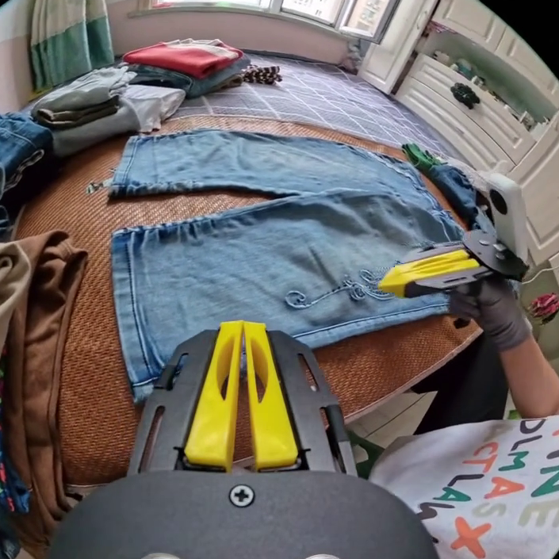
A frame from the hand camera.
Operator: Is the spot at pixel (135, 368) nearer to the camera than the spot at pixel (168, 351), or the other way round? Reply in plain English.
Robot: Depth-wise, of the spot at pixel (168, 351) and the spot at pixel (135, 368), the nearer is the spot at pixel (135, 368).
Operator: Give a pixel on any jeans, and its distance along the optical axis in meters.
Robot: (258, 262), 0.349 m
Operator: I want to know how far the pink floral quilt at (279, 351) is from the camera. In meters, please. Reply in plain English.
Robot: The camera can't see the pink floral quilt from here.
Operator: farther from camera: the spot at pixel (110, 238) than the woven mat at (93, 381)?
Robot: Yes
Operator: which is deeper the spot at pixel (320, 276) or the spot at pixel (423, 183)
Reply in plain English.
Robot: From the camera's viewpoint, the farther of the spot at pixel (320, 276) and the spot at pixel (423, 183) is the spot at pixel (423, 183).
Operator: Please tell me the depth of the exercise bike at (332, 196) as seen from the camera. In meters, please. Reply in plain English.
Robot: I can't spot any exercise bike.
